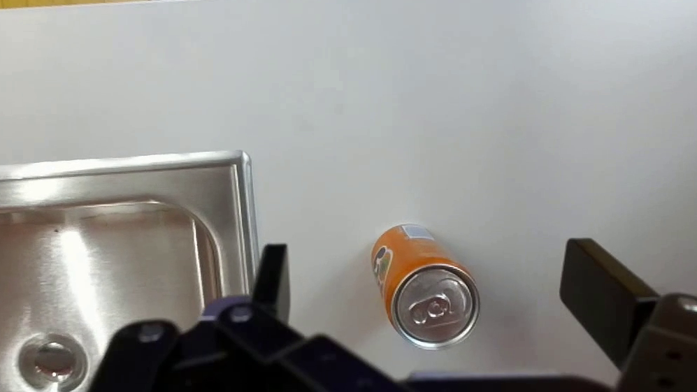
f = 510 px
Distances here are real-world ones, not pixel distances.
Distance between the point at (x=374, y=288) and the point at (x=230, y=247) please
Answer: 12 cm
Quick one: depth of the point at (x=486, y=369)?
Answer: 42 cm
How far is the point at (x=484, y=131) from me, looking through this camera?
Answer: 39 cm
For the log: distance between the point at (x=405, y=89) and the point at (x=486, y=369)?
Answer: 24 cm
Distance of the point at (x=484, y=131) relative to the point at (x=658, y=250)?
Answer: 17 cm
